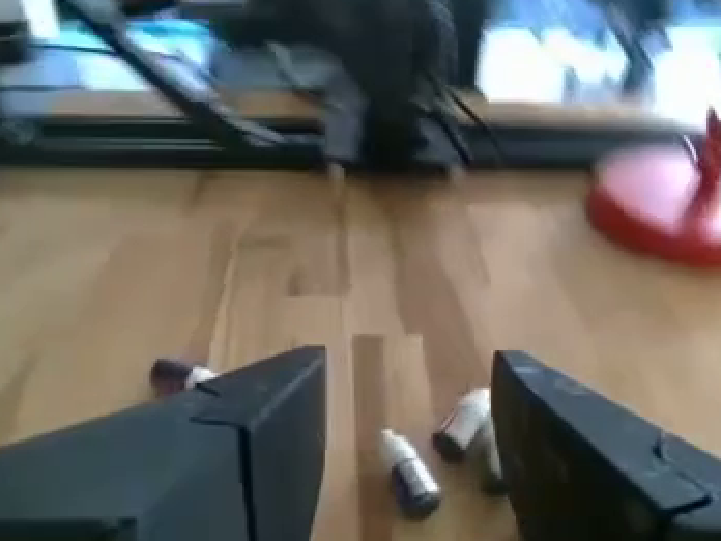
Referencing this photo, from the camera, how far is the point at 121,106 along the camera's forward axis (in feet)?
2.190

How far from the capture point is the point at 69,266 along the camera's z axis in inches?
18.83

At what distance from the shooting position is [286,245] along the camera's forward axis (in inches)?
20.02

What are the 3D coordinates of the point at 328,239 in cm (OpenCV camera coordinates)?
(-2.5, -2.4, 51.8)

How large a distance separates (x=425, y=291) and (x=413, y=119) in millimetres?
189

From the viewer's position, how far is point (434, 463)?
0.350 meters

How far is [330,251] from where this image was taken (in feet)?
1.649

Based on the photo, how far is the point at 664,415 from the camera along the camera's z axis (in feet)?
1.252

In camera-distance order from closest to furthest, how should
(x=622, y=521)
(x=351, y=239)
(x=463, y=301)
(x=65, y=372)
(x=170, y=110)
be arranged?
(x=622, y=521), (x=65, y=372), (x=463, y=301), (x=351, y=239), (x=170, y=110)

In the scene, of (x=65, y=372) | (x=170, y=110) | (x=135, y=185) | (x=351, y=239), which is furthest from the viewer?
(x=170, y=110)

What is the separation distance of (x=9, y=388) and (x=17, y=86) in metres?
0.349

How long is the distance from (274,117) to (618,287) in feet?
1.184

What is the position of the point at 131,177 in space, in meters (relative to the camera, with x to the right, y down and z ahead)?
(-0.202, -0.083, 0.589)

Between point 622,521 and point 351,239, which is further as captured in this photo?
point 351,239

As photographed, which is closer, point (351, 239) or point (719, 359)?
point (719, 359)

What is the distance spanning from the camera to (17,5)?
0.554 m

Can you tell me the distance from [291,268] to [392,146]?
0.175 meters

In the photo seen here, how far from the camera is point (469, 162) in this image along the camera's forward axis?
61.4cm

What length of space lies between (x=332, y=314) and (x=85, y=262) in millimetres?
188

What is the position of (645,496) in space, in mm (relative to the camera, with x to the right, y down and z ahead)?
(26, 20, 61)

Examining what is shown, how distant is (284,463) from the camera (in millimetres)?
71

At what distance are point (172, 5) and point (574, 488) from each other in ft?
0.865

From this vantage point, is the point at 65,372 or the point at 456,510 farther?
the point at 65,372
